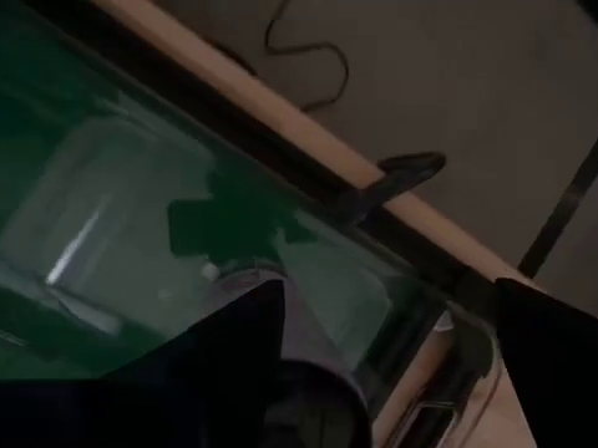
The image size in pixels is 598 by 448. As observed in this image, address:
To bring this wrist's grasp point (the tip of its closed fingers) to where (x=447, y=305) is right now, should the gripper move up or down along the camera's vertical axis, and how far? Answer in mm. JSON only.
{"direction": "down", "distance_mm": 38}

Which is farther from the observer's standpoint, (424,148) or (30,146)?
(424,148)

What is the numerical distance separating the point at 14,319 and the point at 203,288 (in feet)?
0.35

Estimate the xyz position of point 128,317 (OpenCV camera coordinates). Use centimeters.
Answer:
(-10.2, 5.7, 25.7)

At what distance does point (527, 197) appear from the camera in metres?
1.12

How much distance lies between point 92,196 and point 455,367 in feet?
0.85

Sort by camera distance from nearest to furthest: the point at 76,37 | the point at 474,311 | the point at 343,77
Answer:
the point at 76,37, the point at 474,311, the point at 343,77

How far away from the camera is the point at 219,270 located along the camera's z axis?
260 mm

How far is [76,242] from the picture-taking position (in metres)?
0.25

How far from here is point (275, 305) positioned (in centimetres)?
9.4

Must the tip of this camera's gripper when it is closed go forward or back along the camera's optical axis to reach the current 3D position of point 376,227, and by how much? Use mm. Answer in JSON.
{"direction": "forward", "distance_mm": 156}

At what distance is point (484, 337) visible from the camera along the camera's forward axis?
271 mm

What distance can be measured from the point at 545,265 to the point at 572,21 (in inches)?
28.22

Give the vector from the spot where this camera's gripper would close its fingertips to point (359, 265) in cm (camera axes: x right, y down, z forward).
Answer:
(1.9, 0.9, 16.3)

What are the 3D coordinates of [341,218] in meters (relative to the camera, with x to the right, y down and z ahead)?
(0.027, -0.003, 0.253)

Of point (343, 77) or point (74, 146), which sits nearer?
point (74, 146)

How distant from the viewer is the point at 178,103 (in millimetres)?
246

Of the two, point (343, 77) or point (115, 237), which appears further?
point (343, 77)

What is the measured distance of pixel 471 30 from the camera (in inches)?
41.49

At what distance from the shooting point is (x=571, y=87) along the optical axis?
110.8 cm

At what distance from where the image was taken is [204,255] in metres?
0.26

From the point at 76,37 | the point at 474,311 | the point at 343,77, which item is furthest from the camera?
the point at 343,77

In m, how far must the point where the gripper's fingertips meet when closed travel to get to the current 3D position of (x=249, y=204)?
0.16

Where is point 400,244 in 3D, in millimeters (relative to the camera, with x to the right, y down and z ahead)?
(68, 14, 268)

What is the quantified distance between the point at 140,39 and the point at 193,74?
34 millimetres

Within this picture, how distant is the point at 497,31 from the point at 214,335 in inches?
49.76

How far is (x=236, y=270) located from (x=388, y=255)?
100mm
